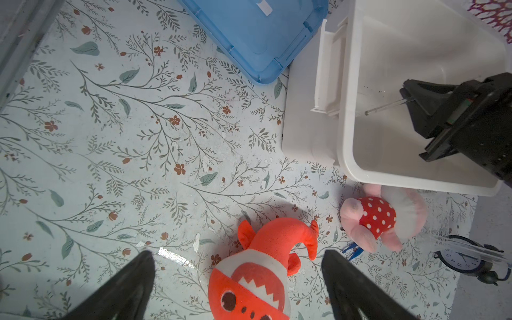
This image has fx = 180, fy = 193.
Q1. In a y-up frame laid over the photo, is the y component of the offset vector from the orange plush fish toward the pink plush doll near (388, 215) negative or positive?
A. positive
B. negative
A1. A

Q2. Suppose the pink plush doll gets flicked horizontally so it leaves the picture as soon as possible. Does it go right or left?
A. left
B. right
A2. B

Q3. If the orange plush fish were moved slightly leftward in the frame, would it get farther from the pink plush doll in the image?
A. yes
B. no
A3. A

